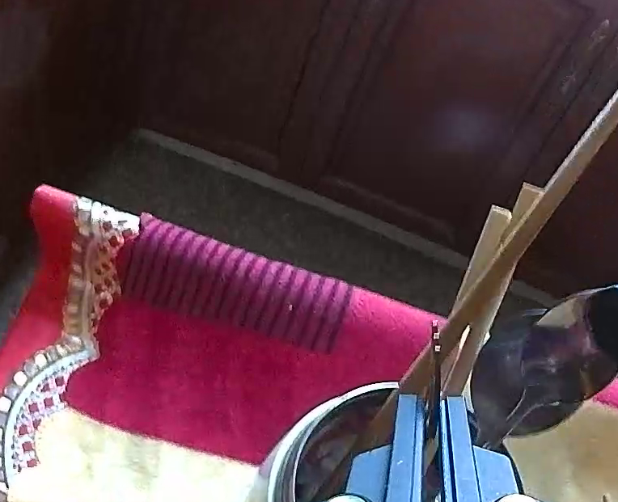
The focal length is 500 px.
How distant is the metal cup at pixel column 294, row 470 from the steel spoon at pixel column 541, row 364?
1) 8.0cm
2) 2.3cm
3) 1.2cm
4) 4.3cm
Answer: 1
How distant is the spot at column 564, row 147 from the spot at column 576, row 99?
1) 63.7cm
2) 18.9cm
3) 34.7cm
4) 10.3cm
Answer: 4
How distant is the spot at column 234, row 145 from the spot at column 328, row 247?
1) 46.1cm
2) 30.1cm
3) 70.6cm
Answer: 2
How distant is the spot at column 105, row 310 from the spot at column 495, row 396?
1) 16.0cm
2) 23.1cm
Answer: 2
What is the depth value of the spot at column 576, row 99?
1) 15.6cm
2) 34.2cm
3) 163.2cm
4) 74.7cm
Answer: 4
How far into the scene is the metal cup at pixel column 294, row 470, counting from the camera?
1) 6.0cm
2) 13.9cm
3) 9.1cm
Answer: 2
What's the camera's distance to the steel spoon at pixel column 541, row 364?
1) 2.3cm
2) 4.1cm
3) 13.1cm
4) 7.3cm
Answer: 3
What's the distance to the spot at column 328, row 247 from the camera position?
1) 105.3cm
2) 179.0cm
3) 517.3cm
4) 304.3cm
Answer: 1
